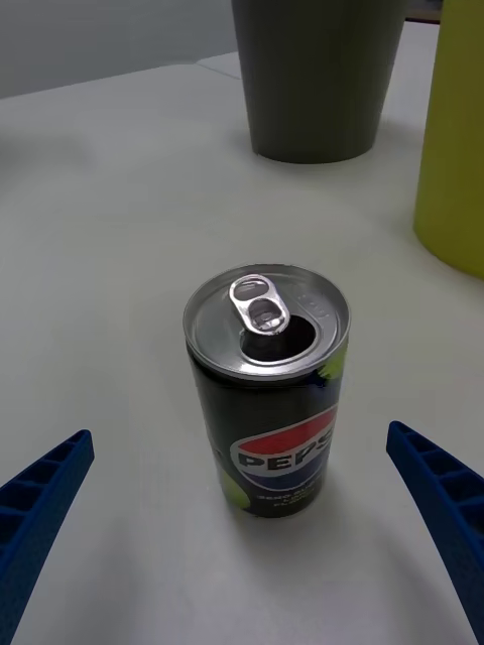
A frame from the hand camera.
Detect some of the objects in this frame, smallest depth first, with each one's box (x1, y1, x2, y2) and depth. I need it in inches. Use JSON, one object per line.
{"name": "black pepsi can", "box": [184, 264, 350, 517], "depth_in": 4.6}
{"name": "yellow-green cup", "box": [414, 0, 484, 278], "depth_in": 11.2}
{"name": "dark gray cup", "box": [232, 0, 407, 163], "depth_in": 15.2}

